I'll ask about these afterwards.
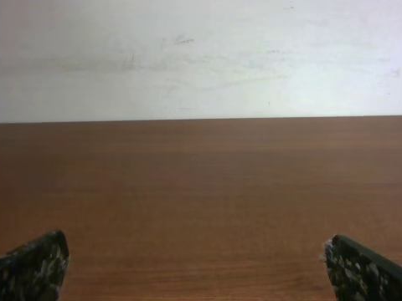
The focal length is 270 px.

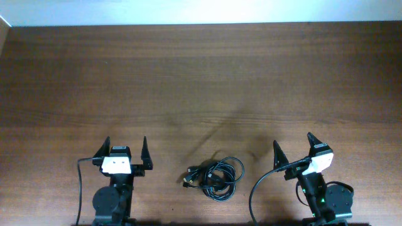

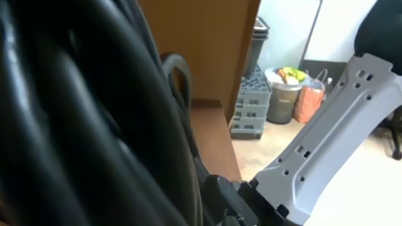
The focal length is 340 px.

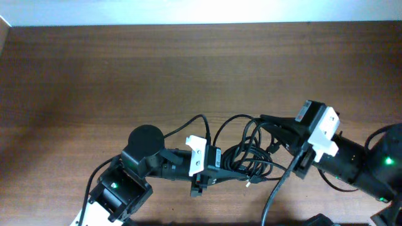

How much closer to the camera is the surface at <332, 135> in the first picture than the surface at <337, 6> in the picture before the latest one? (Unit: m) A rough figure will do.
1.71 m
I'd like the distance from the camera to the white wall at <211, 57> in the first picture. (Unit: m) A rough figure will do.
0.56 m
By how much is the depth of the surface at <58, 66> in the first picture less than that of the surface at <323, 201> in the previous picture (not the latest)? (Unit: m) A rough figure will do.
1.23 m
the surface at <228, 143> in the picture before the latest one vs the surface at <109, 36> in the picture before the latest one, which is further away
the surface at <228, 143> in the picture before the latest one
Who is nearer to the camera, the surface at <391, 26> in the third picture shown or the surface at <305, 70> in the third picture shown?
the surface at <391, 26> in the third picture shown
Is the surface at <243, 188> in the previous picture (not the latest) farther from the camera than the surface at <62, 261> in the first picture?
yes
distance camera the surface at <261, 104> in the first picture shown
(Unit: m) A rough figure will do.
0.61 m
